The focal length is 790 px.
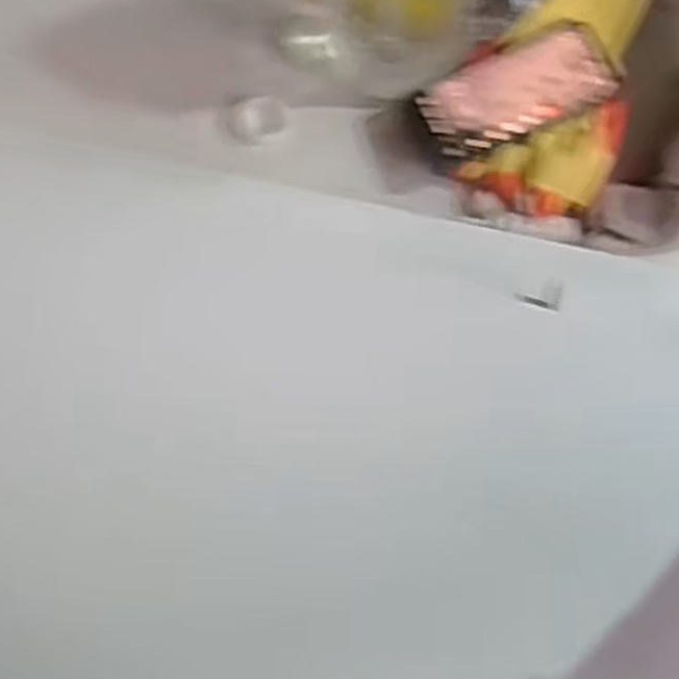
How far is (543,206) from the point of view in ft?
2.282

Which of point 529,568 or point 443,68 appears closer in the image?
point 529,568

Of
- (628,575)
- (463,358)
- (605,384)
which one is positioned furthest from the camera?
(463,358)

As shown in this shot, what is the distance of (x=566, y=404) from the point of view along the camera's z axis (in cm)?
64.0

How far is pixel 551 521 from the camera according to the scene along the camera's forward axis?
0.620m

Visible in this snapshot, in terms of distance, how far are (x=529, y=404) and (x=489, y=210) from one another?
6.56 inches

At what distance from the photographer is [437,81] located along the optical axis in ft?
2.339

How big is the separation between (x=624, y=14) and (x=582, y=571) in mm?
479

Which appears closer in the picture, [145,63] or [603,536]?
[603,536]

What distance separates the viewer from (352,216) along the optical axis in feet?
2.379

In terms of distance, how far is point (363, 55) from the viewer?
0.703 metres

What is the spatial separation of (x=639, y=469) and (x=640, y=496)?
0.065 ft

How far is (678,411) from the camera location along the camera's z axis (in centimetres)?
58.0

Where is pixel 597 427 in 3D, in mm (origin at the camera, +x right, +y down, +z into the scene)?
(193, 73, 617)

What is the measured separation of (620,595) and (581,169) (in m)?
0.346

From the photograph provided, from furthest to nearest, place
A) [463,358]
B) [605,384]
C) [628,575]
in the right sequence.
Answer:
1. [463,358]
2. [605,384]
3. [628,575]

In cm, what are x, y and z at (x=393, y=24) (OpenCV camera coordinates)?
(3.7, -23.9, 68.7)

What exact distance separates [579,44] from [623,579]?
1.422 ft

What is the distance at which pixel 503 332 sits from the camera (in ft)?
2.235

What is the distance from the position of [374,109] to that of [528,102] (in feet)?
0.404

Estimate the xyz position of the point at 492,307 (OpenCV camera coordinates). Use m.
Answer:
(0.123, -0.019, 0.686)

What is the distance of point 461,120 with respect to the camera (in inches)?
27.38

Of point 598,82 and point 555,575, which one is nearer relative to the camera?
point 555,575
